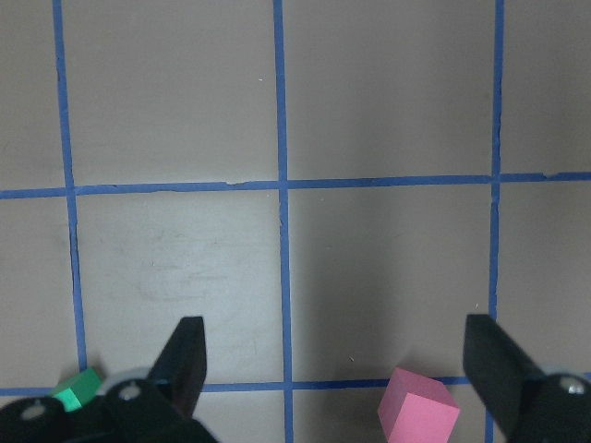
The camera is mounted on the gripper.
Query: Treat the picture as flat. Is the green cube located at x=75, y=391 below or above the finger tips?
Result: below
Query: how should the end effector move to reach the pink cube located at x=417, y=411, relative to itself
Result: 10cm right; 21cm down; 25cm forward
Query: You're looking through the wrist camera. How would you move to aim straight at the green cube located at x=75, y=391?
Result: 26cm left; 20cm down
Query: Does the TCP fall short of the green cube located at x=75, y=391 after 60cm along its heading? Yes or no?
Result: no
